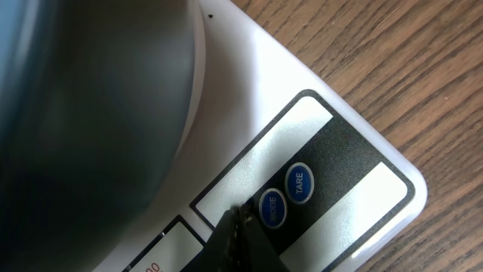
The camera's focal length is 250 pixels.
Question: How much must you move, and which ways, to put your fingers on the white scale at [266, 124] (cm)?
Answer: right 1; up 3; forward 2

